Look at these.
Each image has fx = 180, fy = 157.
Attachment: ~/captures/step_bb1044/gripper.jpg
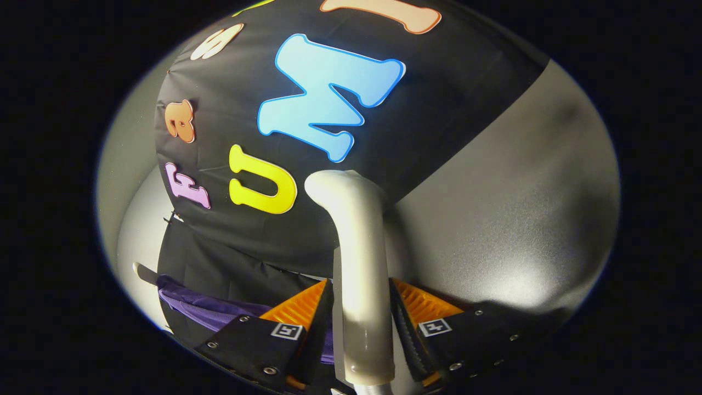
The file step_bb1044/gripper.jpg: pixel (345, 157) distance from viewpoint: 520 mm
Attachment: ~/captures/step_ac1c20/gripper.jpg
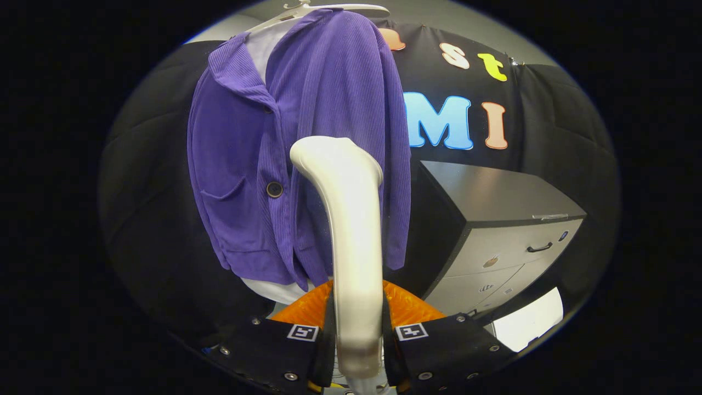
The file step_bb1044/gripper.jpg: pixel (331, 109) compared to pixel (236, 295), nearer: pixel (331, 109)
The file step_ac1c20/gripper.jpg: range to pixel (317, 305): 90 mm
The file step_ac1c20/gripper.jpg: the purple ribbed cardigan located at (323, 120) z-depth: 192 mm
